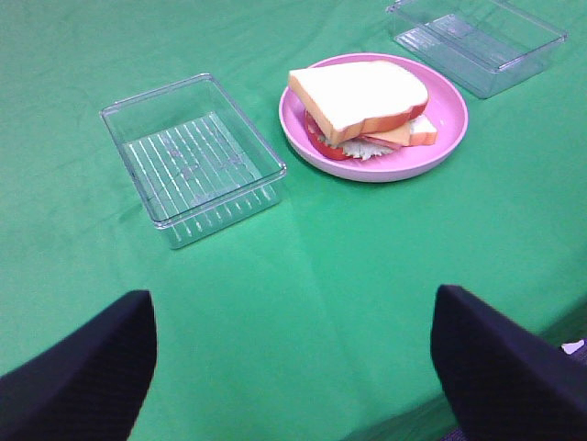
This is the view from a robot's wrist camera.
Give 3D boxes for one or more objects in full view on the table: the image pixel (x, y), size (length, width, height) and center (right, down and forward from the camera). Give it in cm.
clear plastic basket: [198, 166]; [18.9, 13.3, 4.7]; [-10.6, -7.0, 47.9] cm

